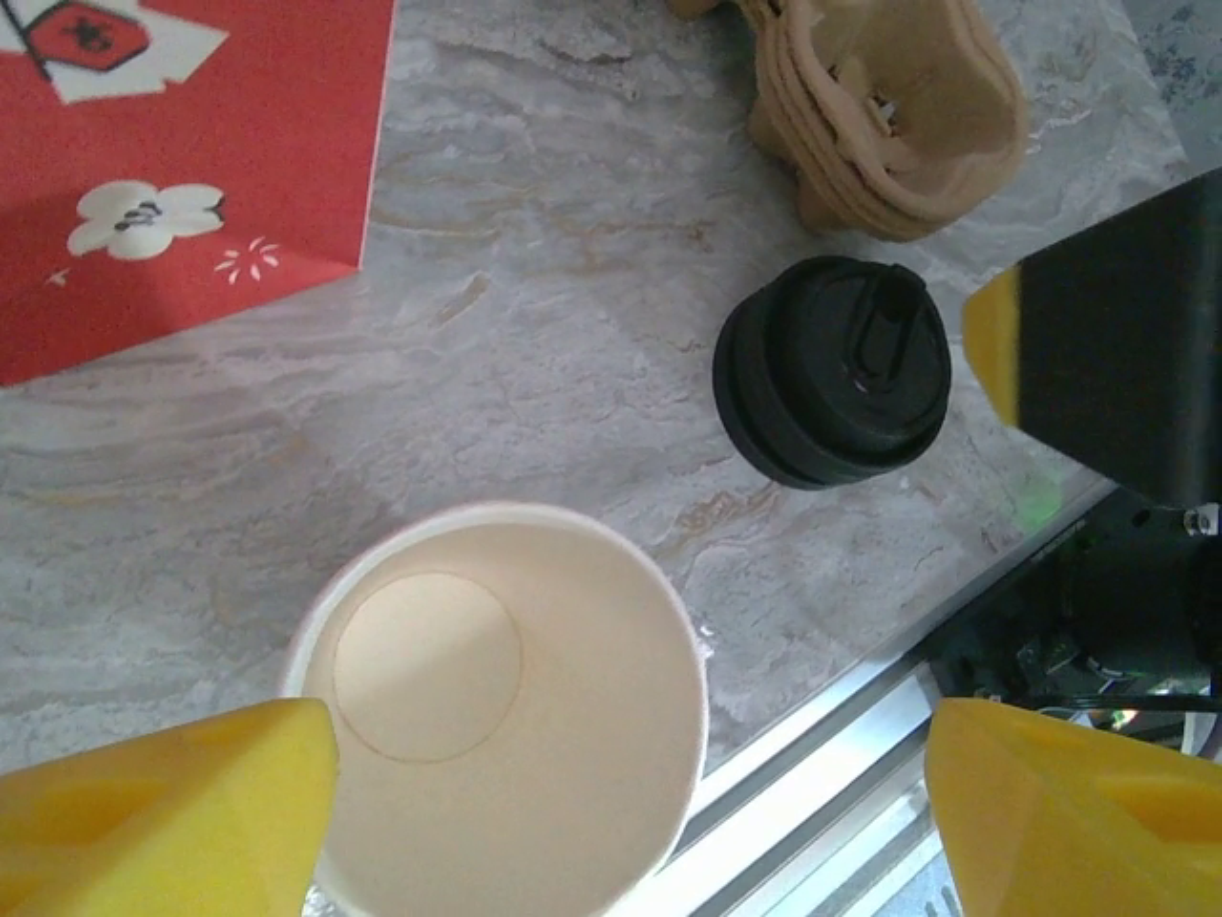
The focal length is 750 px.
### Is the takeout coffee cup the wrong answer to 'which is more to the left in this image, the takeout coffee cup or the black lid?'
no

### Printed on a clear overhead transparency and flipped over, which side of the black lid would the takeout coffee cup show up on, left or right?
right

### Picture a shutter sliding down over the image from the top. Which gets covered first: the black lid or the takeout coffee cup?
the black lid

